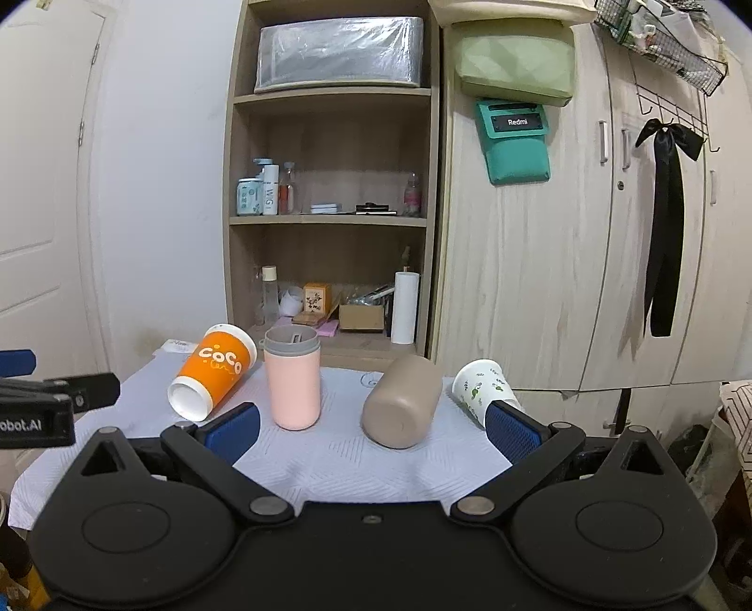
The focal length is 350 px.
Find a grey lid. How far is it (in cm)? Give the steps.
Pixel: (278, 344)
Edge pixels: (264, 340), (319, 340)
Size in pixels = 319 - 264 = 55 px
True size ≈ 5.7 cm
Depth = focal length * true size / size in pixels = 350 * 5.7 / 55 = 36.3 cm
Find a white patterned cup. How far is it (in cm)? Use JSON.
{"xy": [479, 385], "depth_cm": 40.8}
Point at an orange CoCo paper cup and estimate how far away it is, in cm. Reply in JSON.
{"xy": [225, 353], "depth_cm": 42.4}
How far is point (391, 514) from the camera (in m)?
0.056
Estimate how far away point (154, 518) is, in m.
0.046
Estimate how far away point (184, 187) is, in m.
1.040
